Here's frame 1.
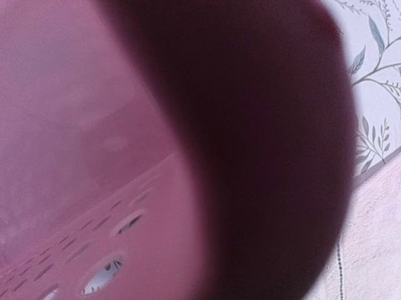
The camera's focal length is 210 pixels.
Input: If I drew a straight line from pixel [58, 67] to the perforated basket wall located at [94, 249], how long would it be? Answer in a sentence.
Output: The distance is about 9cm.
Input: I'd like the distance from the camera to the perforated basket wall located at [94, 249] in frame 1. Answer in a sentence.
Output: It's roughly 9cm from the lens.
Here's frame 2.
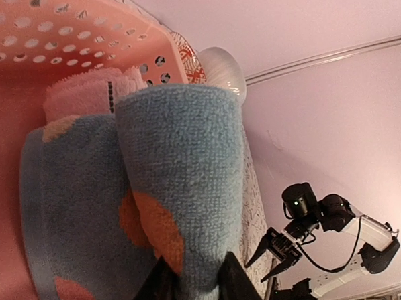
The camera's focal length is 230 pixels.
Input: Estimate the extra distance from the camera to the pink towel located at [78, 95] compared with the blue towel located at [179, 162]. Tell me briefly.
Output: Around 4cm, I think.
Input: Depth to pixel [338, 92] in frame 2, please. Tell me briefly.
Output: 73cm from the camera.
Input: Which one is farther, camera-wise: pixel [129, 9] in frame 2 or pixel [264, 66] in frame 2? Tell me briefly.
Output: Pixel [264, 66] in frame 2, by depth.
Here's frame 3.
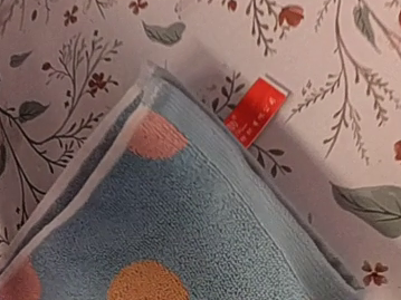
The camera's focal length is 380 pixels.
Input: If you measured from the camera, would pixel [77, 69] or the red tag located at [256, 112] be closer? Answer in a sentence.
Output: The red tag located at [256, 112] is closer to the camera.
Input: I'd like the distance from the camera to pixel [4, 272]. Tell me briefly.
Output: Depth: 20cm.
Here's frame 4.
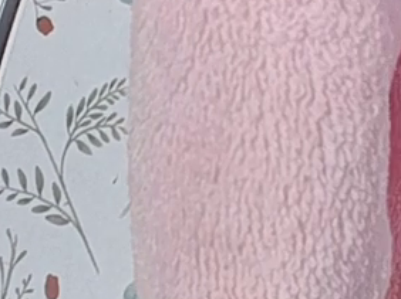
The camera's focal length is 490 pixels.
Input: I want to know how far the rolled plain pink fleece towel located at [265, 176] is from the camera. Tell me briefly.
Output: 7cm from the camera.
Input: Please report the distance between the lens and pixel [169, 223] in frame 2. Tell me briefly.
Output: 7cm from the camera.
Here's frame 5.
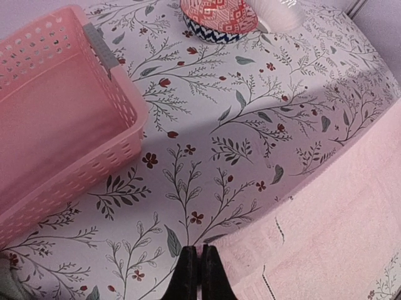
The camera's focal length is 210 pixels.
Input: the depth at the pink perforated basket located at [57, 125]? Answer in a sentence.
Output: I'd estimate 22cm.
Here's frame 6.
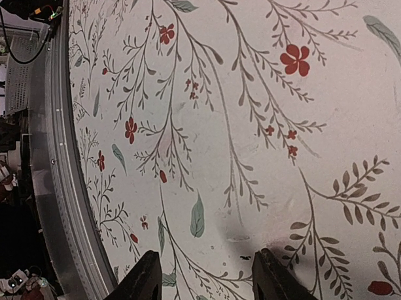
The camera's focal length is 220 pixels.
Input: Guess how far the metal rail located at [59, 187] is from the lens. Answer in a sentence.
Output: The depth is 31cm.
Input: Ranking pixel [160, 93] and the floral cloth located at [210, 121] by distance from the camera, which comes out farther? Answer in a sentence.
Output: My answer is pixel [160, 93].
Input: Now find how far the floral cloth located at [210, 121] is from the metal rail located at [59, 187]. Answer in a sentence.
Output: I get 32cm.
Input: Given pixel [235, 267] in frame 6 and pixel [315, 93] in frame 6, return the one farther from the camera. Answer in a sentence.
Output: Pixel [235, 267] in frame 6 sits farther back.
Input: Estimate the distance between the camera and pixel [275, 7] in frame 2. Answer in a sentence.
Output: I'd say 39cm.
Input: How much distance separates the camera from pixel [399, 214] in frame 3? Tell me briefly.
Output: 13cm.
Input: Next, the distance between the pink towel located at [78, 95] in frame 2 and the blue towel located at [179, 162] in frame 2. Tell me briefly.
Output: Roughly 9cm.
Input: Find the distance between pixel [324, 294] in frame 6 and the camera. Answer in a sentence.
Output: I'd estimate 7cm.
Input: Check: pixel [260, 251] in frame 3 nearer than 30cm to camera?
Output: Yep
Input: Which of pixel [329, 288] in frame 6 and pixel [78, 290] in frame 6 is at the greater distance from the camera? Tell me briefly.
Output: Farther: pixel [78, 290] in frame 6
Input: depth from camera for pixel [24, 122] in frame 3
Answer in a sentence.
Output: That's 23cm.
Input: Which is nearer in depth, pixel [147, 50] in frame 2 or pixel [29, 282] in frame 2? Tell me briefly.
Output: Pixel [29, 282] in frame 2, by the look of it.
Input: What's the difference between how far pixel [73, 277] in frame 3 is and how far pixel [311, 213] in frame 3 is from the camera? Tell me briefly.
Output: Roughly 3cm.
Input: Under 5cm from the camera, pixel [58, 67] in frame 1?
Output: Nope
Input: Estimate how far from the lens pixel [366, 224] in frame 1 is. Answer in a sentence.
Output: Pixel [366, 224] in frame 1 sits about 10cm away.
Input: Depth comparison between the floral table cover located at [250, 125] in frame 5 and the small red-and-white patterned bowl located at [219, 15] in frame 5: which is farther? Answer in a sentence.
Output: I think the small red-and-white patterned bowl.
